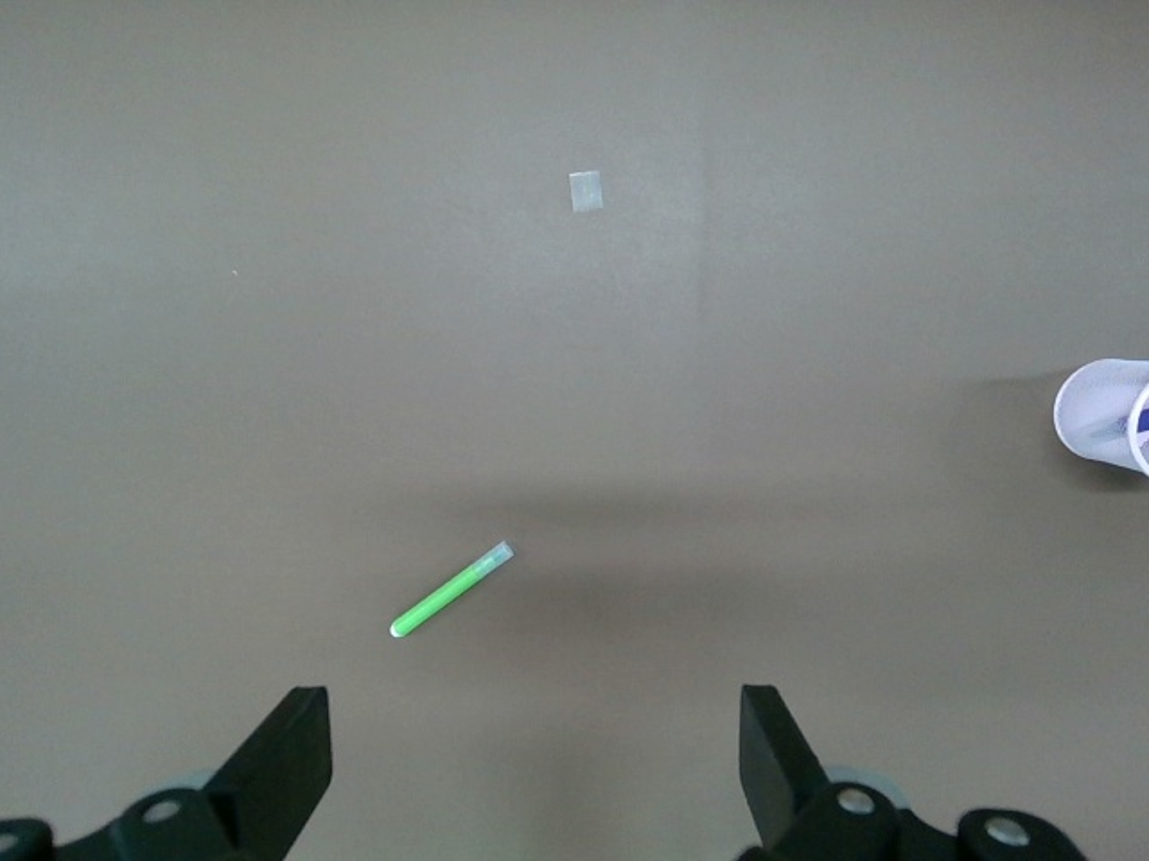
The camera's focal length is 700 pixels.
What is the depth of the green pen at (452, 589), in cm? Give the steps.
Actual size ≈ 13.7 cm
Edge pixels: (391, 634), (511, 546)
Size in pixels = √((511 - 391)² + (634 - 546)²) = 149 px
Distance = focal length × actual size / size in pixels = 700 × 13.7 / 149 = 64.4 cm
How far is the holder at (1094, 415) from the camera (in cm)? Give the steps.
Actual size ≈ 7.9 cm
Edge pixels: (1101, 359), (1101, 461)
Size in pixels = 461 - 359 = 102 px
Distance = focal length × actual size / size in pixels = 700 × 7.9 / 102 = 54.2 cm
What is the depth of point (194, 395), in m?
0.61
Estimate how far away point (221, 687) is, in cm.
65.1
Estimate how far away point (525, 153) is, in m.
0.55
